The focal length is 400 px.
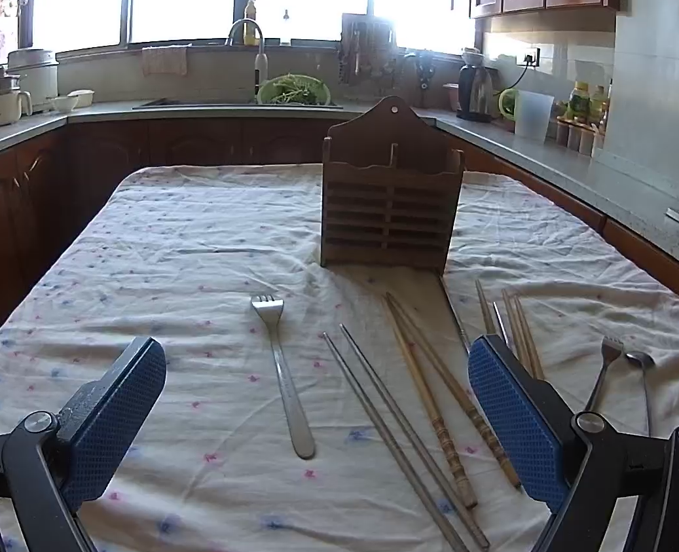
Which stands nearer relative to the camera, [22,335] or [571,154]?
[22,335]

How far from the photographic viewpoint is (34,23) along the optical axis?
148.0 centimetres

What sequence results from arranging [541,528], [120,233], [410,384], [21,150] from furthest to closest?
[21,150] > [120,233] > [410,384] > [541,528]

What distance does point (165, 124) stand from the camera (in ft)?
4.224

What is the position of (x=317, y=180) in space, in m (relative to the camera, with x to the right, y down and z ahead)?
(-0.038, -0.168, 0.700)

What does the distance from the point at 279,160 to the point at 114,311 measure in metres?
1.183

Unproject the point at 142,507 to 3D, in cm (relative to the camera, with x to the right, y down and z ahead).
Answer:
(-10.4, 13.2, 17.7)

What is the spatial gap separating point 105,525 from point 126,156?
57.35 inches

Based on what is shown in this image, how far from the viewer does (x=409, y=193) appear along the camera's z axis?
0.410 meters

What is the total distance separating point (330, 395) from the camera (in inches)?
11.08

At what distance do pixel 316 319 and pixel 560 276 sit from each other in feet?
1.043

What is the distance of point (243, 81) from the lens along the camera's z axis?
172.2cm

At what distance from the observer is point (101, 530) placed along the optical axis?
0.157 meters

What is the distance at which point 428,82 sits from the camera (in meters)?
1.695

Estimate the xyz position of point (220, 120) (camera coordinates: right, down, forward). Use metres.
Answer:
(-0.420, -0.546, 1.317)

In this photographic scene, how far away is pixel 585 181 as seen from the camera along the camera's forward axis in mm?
725

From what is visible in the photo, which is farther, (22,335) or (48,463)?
(22,335)

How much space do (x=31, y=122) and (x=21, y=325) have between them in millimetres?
1292

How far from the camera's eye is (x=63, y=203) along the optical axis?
127.7 centimetres

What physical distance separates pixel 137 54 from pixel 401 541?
211.8 cm

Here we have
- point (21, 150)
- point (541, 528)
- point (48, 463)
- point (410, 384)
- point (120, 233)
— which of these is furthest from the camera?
point (21, 150)

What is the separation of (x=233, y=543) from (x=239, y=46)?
76.63 inches

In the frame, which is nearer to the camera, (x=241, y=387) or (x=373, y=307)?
(x=241, y=387)
